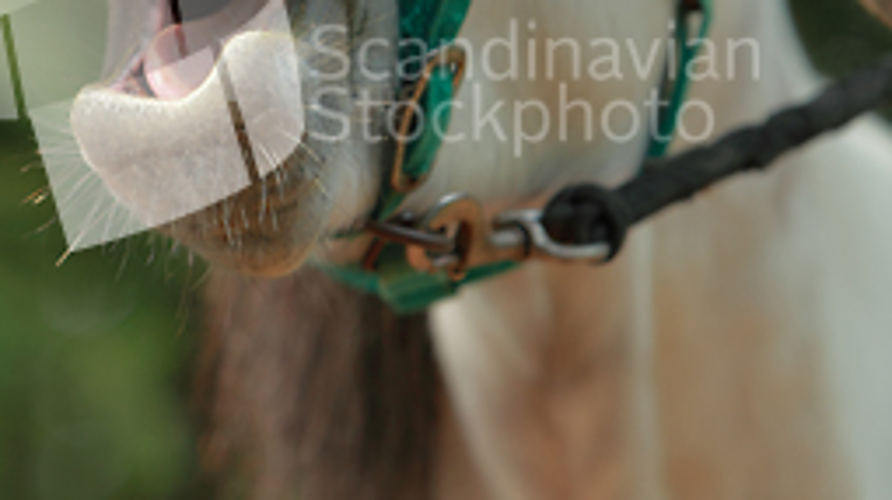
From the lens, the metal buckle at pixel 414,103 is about 79.7 cm away.
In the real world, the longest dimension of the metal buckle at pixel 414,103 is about 6.0 cm.
